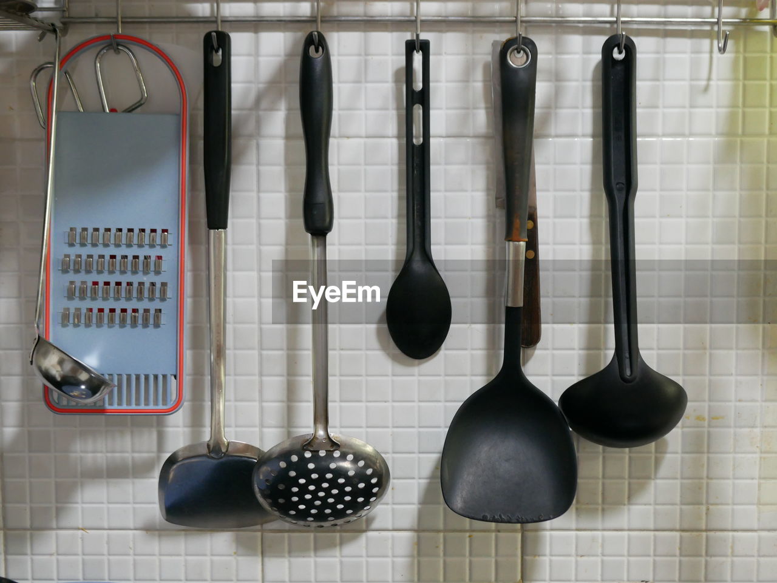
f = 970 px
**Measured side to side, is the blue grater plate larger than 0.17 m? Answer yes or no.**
No.

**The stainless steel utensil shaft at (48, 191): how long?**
About 0.243 m.

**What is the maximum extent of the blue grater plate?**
About 0.224 m.

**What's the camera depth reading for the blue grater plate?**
About 0.731 m.

